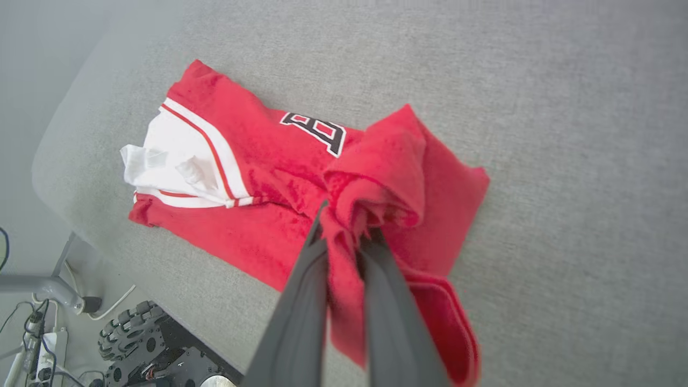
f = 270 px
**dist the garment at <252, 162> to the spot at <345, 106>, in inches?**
3.6 in

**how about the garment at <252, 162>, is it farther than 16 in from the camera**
no

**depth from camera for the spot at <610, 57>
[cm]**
17.0 cm

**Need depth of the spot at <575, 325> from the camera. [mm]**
139 mm

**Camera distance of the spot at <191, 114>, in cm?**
25.0 cm

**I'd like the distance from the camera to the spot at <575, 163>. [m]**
0.159 m

